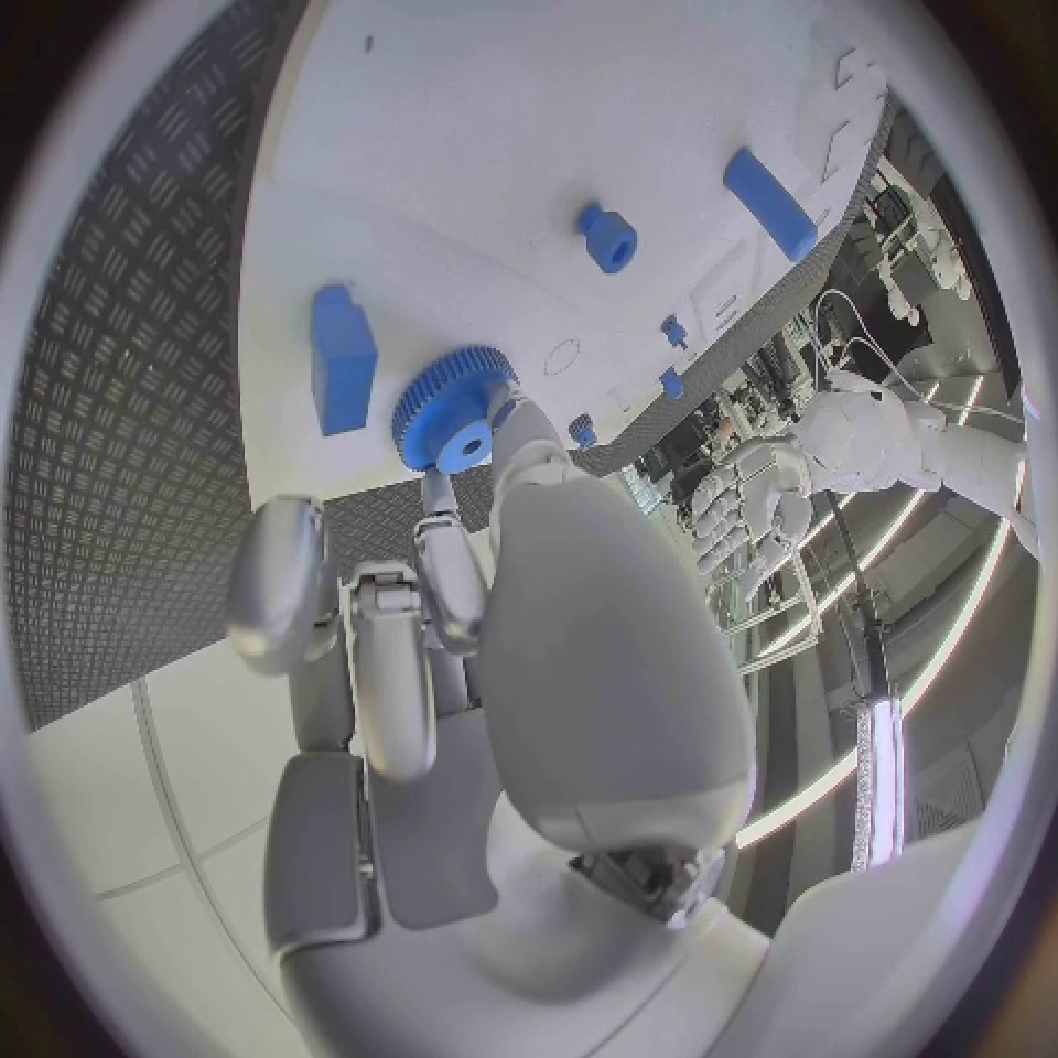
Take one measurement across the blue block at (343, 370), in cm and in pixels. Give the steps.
Real size: about 3.0 cm
Edge pixels: (343, 285), (343, 433)
Size in the image = 433 - 285 = 148 px
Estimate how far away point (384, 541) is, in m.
0.230
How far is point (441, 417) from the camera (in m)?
0.117
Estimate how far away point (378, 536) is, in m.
0.218
